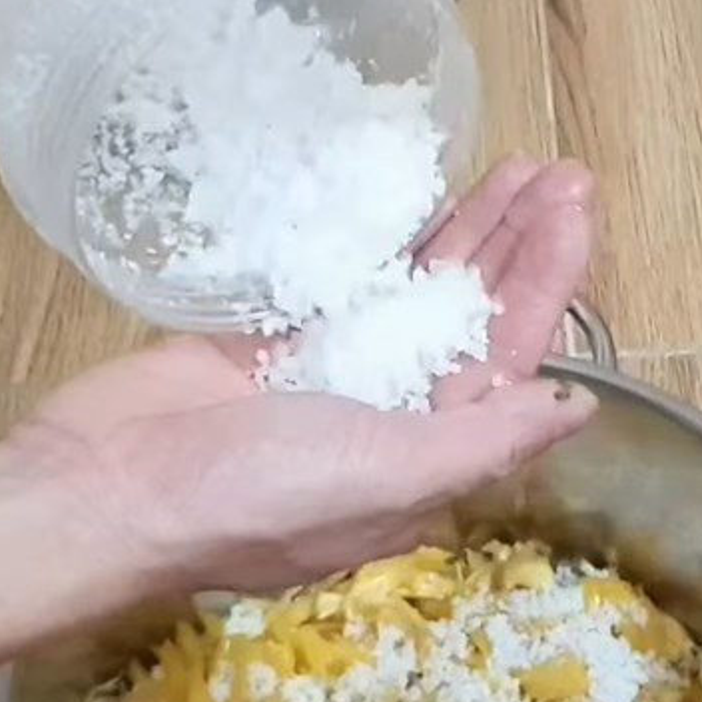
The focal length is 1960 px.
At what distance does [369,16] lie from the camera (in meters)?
0.67

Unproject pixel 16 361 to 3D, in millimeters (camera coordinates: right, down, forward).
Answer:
(-173, 6, 1004)

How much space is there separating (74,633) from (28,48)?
0.60 ft

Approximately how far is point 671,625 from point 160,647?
0.21 metres

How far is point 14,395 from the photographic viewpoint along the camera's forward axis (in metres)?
0.99

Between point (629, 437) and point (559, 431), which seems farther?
point (629, 437)

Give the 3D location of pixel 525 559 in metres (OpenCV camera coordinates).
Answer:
(0.07, 0.09, 0.82)

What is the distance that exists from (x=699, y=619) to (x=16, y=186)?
0.34 meters

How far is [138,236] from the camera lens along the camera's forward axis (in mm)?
666

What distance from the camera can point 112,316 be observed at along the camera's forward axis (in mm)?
1023

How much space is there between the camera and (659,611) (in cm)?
82

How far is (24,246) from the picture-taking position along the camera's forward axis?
105 centimetres

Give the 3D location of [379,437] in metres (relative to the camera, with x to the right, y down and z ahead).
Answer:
(0.01, 0.03, 0.59)

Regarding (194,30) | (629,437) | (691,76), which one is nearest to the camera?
(194,30)

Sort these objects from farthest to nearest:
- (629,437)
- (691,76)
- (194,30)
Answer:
(691,76)
(629,437)
(194,30)

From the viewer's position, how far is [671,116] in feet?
3.61

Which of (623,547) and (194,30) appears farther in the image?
(623,547)

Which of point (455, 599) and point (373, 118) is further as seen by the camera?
point (455, 599)

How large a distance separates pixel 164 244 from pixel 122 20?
0.09 meters

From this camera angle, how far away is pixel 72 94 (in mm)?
609

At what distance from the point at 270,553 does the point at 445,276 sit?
0.50ft

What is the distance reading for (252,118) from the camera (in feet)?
2.10

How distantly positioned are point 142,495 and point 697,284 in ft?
1.70
